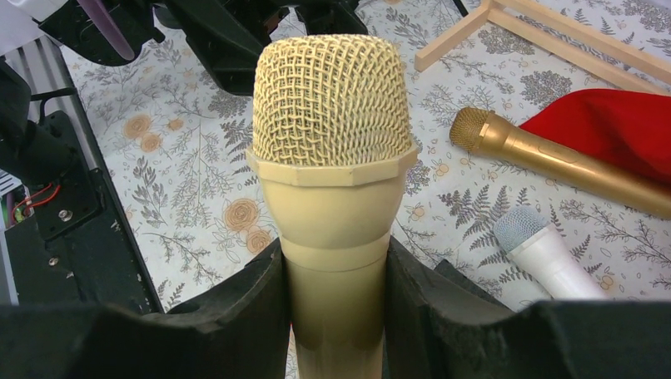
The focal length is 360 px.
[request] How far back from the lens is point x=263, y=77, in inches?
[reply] approximately 3.7 inches
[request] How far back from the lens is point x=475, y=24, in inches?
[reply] approximately 18.8 inches
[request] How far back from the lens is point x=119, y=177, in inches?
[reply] approximately 17.6 inches
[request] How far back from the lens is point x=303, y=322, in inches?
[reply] approximately 4.7 inches
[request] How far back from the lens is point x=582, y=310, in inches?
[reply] approximately 1.3 inches
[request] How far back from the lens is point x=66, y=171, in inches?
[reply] approximately 17.4 inches
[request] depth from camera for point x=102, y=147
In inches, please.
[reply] approximately 18.7 inches
